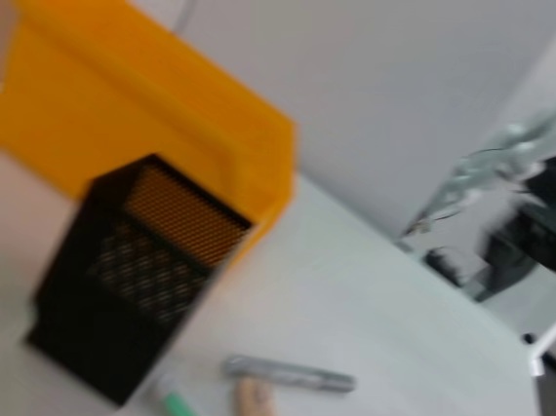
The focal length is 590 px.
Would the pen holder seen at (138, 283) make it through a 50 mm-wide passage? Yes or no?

no

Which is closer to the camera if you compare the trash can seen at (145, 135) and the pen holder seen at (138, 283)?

the pen holder

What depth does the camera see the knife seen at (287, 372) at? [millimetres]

416 mm

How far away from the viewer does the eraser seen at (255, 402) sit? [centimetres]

37.4 cm

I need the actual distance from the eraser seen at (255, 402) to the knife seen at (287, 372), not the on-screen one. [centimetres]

4.7 cm

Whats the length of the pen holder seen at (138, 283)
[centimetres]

12.2 cm

